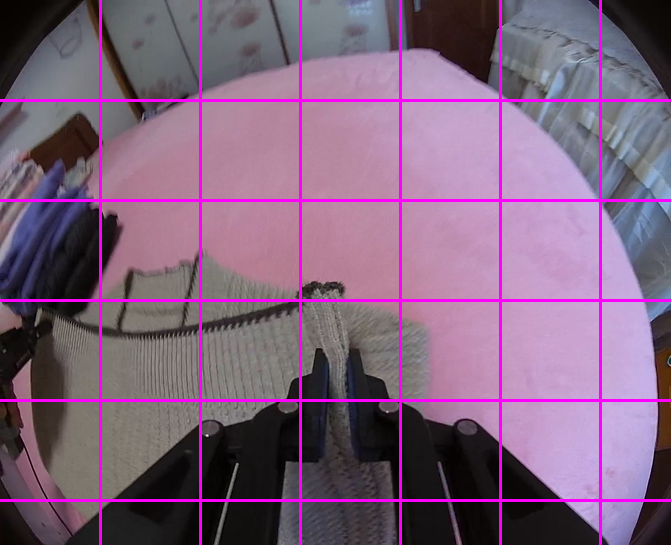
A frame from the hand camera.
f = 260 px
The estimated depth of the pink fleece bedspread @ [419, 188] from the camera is 255 mm.
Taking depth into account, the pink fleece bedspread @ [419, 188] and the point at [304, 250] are 141 mm apart.
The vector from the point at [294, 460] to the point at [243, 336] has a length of 151 mm.
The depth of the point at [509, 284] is 186 mm.
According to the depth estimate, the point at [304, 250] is 239 mm from the camera.
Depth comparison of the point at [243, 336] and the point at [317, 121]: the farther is the point at [317, 121].
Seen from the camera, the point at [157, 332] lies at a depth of 220 mm.
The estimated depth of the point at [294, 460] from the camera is 64 mm.
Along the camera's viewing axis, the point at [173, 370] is 194 mm out.
